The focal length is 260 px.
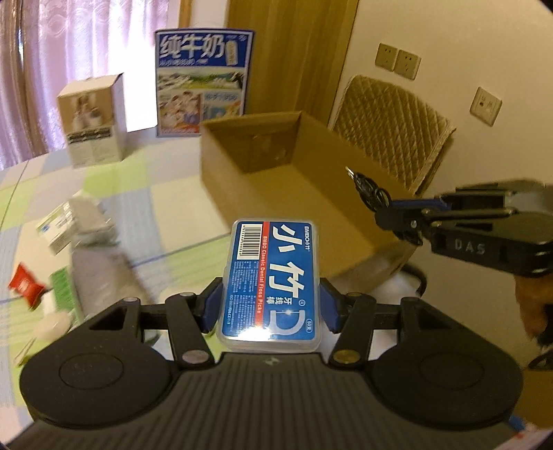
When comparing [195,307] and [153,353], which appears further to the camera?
[195,307]

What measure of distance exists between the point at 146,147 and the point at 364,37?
772mm

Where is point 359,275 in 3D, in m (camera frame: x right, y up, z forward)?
(0.090, -0.056, 0.257)

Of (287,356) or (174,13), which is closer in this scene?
(287,356)

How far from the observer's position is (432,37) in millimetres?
504

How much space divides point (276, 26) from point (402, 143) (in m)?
0.494

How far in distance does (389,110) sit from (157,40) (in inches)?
25.76

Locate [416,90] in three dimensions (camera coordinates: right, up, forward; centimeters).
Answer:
(43.6, 39.9, 62.8)

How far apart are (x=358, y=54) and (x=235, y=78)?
51.7cm

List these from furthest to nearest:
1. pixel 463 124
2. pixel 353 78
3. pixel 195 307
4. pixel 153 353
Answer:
pixel 353 78, pixel 463 124, pixel 195 307, pixel 153 353

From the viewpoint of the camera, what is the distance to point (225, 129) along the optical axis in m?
0.405

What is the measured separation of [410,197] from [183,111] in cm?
49.7

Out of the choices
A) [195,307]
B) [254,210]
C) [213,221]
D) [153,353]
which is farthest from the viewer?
[213,221]

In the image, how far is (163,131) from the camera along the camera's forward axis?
55.1 centimetres

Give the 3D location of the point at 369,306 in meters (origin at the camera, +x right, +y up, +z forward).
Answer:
(0.036, -0.032, 0.089)

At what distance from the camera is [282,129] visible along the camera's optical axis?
0.471 m

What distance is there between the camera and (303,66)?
70.2cm

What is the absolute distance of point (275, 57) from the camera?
0.646 meters

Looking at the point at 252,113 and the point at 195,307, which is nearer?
the point at 195,307

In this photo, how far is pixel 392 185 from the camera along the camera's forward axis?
1.161 ft

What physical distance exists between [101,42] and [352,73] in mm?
1109

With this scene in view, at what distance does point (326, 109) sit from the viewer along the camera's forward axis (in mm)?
870

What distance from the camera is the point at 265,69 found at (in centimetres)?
66.2
